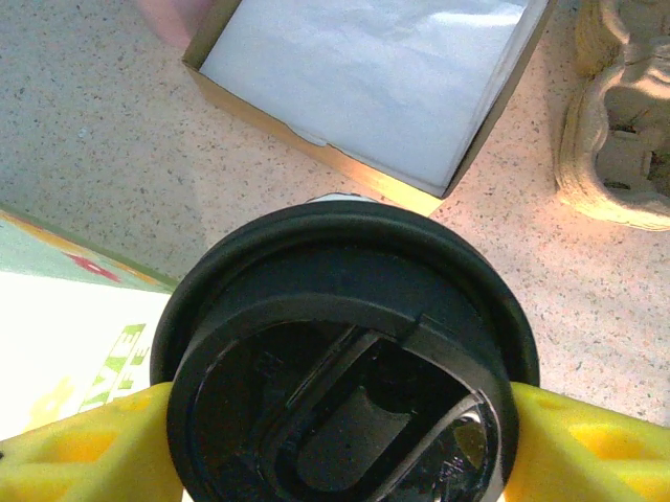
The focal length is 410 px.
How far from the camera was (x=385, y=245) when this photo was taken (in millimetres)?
83

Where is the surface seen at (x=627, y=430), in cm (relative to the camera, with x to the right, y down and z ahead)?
(5.0, 3.0, 6.9)

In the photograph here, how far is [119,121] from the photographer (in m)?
0.338

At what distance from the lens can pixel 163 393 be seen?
0.084 metres

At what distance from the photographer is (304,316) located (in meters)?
0.070

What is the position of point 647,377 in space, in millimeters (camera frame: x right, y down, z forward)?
(243, 95, 317)

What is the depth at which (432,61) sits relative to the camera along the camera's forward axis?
310 mm

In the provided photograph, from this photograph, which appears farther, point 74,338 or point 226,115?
point 226,115

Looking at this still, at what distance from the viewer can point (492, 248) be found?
0.328 m

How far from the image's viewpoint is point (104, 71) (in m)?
0.343

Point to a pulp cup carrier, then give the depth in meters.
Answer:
(618, 126), 0.305 meters

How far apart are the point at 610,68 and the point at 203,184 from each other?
306 mm

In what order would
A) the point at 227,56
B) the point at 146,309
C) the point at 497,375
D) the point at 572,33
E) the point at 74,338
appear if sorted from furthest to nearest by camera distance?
the point at 572,33
the point at 227,56
the point at 146,309
the point at 74,338
the point at 497,375

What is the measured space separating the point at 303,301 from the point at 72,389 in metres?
0.145

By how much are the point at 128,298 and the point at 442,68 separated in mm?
269

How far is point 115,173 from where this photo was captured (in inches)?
13.10

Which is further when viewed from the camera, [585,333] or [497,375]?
[585,333]

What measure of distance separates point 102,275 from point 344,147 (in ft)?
0.632
